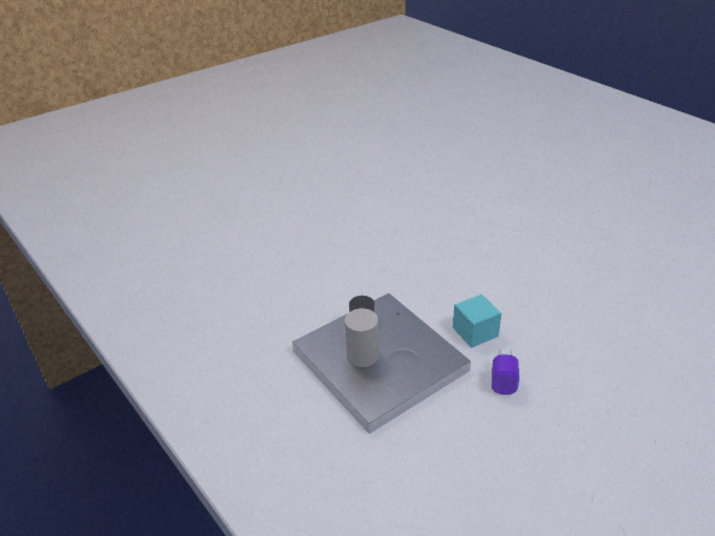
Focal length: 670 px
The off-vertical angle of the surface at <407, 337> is 90 deg.
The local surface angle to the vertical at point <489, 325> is 1 deg.
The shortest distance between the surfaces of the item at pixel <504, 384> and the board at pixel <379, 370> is 2cm.
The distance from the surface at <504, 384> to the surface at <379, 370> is 13cm.
